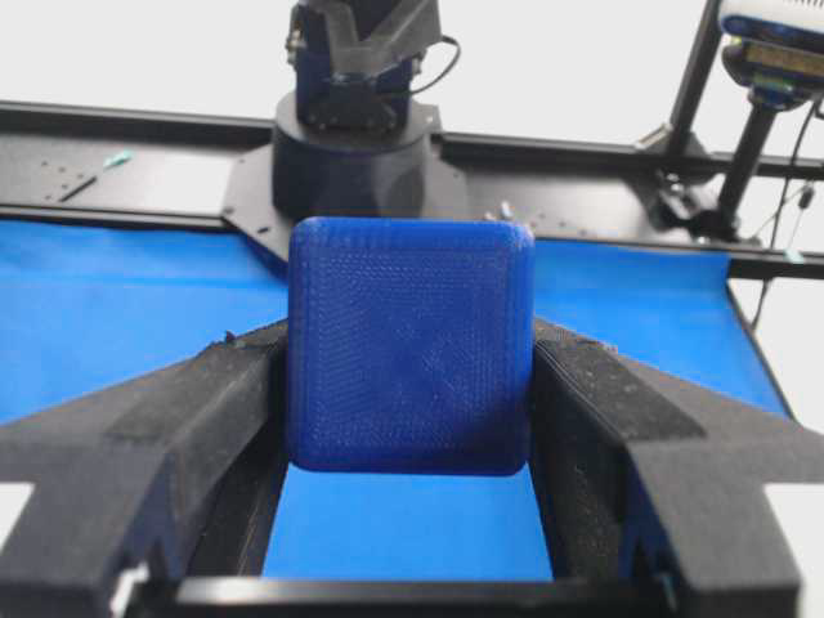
<question>The blue block at (410, 312) width? (Unit: inches)</question>
<answer>It's about 1.5 inches across.</answer>
